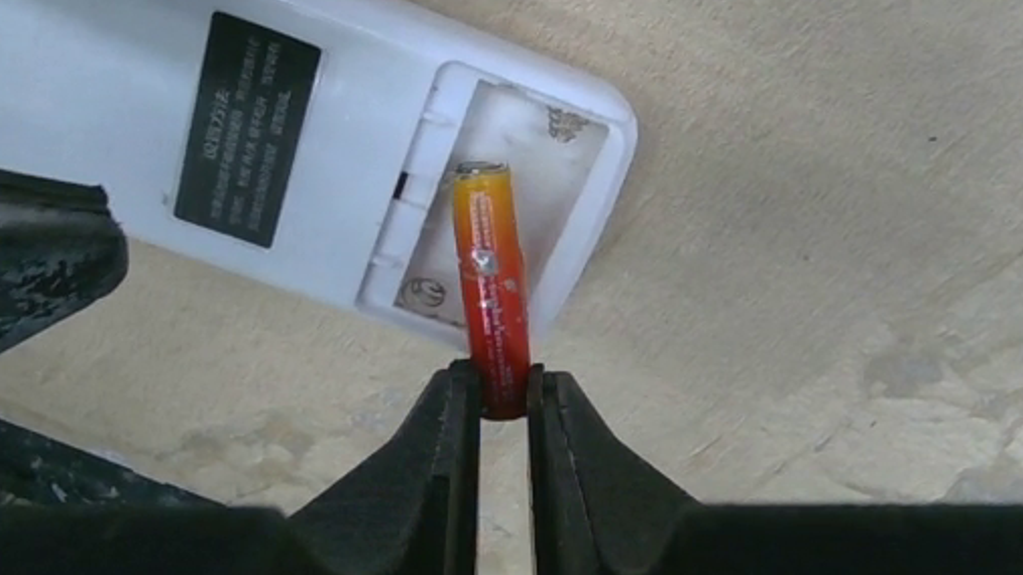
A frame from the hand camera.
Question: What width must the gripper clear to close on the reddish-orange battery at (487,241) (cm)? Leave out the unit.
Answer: 1.1

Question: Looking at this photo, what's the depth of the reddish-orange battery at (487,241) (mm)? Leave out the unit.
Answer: 141

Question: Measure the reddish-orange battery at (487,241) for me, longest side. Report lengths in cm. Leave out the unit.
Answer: 4.2

